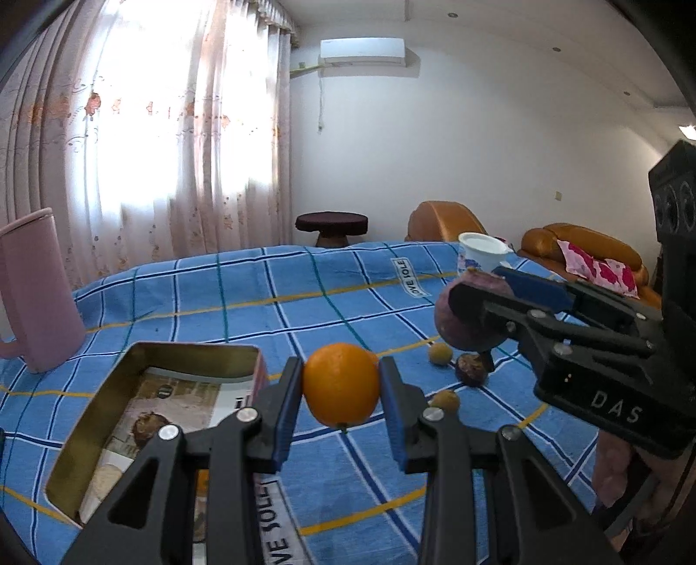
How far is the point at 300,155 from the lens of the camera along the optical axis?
232.2 cm

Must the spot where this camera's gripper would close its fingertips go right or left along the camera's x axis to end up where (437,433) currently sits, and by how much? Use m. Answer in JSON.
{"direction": "right", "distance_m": 0.029}

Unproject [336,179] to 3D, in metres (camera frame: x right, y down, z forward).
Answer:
(-0.033, -1.137, 2.386)

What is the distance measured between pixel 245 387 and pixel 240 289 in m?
0.19

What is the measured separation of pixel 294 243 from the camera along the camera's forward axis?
2583 mm

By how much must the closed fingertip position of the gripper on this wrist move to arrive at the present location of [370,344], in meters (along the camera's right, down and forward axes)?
(0.036, 0.021, 0.178)

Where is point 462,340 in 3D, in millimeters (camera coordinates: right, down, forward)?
(66, 23, 131)

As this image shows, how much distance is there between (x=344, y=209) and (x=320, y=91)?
4.173 ft

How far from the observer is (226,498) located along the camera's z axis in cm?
4.4

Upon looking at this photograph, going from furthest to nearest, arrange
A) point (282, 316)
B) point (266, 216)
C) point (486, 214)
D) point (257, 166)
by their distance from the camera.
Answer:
1. point (486, 214)
2. point (266, 216)
3. point (257, 166)
4. point (282, 316)

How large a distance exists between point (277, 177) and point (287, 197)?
0.781 ft

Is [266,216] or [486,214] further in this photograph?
[486,214]

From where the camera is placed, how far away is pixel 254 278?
15.72 inches

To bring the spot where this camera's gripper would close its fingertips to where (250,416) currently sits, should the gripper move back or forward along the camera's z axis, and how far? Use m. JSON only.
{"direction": "back", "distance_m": 0.056}

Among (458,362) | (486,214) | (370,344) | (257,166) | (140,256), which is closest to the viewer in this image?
(458,362)

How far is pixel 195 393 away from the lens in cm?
21.9

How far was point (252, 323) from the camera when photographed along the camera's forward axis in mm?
340

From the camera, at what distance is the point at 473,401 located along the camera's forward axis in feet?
0.73

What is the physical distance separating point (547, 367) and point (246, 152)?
6.901ft

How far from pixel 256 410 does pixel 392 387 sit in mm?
49

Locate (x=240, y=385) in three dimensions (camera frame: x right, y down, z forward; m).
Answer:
(-0.096, 0.085, 0.234)

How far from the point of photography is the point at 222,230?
154.3 centimetres

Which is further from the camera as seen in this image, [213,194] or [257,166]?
[257,166]

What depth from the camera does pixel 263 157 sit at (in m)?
1.89

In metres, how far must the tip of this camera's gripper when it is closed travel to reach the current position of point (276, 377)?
0.14

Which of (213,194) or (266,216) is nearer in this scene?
(213,194)

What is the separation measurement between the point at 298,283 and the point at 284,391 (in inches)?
12.92
